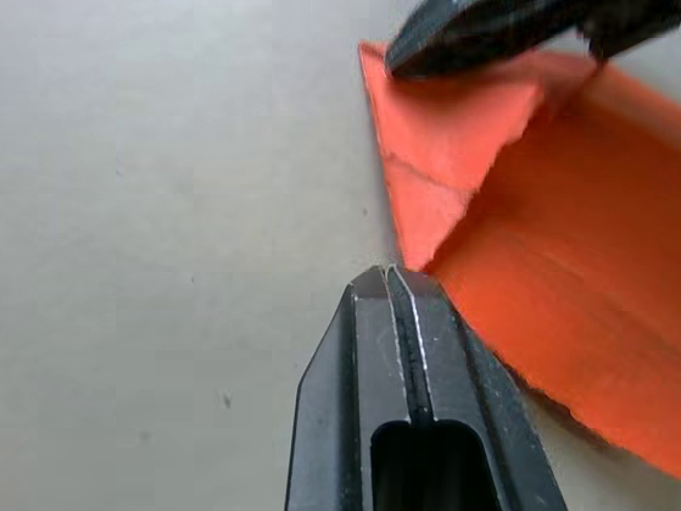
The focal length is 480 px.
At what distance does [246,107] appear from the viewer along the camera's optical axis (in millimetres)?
142

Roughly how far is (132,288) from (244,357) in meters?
0.030

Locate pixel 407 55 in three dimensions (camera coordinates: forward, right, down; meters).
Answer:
(0.148, 0.021, -0.062)

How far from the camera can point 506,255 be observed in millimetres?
122

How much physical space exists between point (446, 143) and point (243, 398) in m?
0.091

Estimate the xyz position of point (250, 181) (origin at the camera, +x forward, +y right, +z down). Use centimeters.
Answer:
(12.8, -2.4, -2.0)

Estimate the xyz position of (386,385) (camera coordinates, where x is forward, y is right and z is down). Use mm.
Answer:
(62, 6, 17)

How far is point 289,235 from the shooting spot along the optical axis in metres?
0.121

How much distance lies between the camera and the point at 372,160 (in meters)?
0.140

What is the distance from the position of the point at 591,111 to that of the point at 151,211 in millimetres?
144

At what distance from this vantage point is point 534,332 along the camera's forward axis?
0.364 ft

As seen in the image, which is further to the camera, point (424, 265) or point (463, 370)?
point (424, 265)

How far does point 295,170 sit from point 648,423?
106 mm

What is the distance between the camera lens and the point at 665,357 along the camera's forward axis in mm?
111

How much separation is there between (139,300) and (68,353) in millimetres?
17

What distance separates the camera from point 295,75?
6.08 inches

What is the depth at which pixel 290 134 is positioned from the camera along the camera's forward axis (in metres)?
0.140

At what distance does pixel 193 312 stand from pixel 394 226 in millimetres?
54

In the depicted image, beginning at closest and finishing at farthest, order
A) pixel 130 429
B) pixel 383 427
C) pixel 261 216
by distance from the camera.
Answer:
1. pixel 383 427
2. pixel 130 429
3. pixel 261 216

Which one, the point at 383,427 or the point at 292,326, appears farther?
the point at 292,326

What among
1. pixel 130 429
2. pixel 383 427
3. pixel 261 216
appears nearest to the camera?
pixel 383 427

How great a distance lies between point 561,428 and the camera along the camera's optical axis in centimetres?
10.4

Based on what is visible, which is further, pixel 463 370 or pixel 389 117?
pixel 389 117
